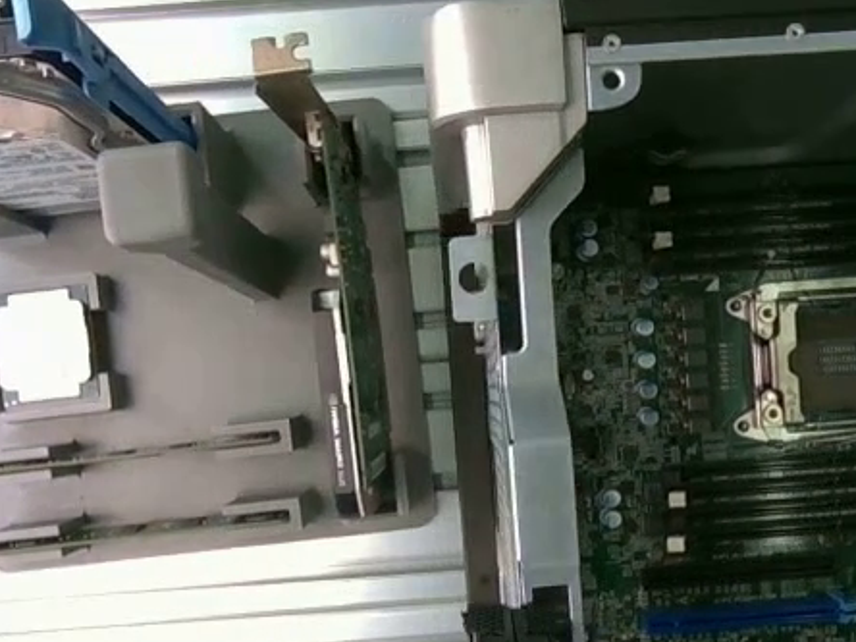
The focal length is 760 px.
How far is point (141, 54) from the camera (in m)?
0.370
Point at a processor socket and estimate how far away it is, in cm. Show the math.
Position in the image: (841, 361)
Opposite edges: (832, 280), (841, 438)
Size in the image = √((841 − 832)² + (438 − 280)²) = 158 px
Physical size ≈ 7.4 cm
Depth = focal length × physical size / size in the image = 760 × 7.4 / 158 = 35.6 cm
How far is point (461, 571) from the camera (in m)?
0.370
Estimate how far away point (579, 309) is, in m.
0.353
